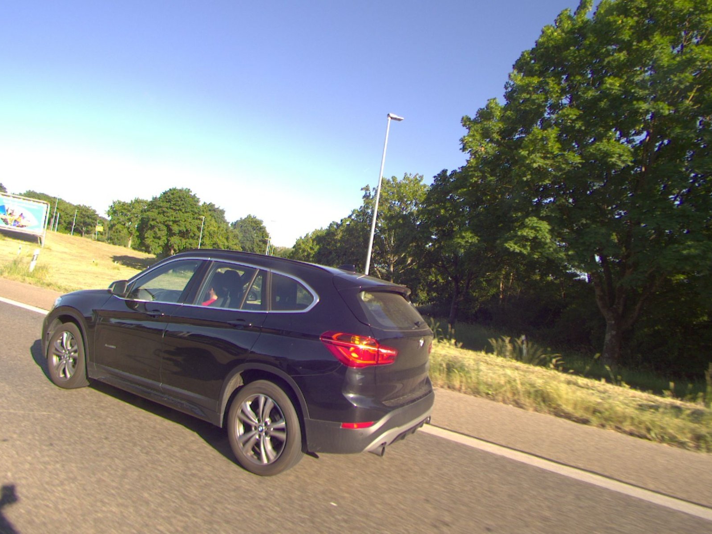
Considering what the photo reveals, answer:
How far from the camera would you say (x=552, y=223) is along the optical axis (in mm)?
18750

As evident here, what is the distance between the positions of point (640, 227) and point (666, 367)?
824cm

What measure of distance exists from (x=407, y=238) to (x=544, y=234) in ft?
40.6

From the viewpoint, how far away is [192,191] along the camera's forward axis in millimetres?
71534

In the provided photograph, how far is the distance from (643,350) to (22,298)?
28314mm

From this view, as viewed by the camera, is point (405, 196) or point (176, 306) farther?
point (405, 196)

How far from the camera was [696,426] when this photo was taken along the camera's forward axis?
7.46m

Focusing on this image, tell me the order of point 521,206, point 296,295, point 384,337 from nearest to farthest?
point 384,337
point 296,295
point 521,206

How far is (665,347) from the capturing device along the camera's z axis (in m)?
23.8

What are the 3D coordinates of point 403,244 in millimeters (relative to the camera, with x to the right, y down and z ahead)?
(2970, -1344, 27883)

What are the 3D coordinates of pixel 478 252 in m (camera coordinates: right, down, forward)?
(6.20, -0.71, 22.79)

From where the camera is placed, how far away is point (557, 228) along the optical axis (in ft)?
61.0

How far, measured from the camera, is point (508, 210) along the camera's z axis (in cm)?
2110

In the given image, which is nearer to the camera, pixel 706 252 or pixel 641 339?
pixel 706 252

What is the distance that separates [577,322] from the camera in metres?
31.5

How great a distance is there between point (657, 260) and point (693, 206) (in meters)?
3.01

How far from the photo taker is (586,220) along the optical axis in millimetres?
18657

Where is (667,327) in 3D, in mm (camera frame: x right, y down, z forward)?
(15564, 2938, 22791)

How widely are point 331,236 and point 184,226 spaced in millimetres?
28748

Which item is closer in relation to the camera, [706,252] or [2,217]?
[706,252]

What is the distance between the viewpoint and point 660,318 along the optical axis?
20.1 m

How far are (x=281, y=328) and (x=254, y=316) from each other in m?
0.32

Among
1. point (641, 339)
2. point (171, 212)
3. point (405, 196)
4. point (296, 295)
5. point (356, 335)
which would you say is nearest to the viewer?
point (356, 335)
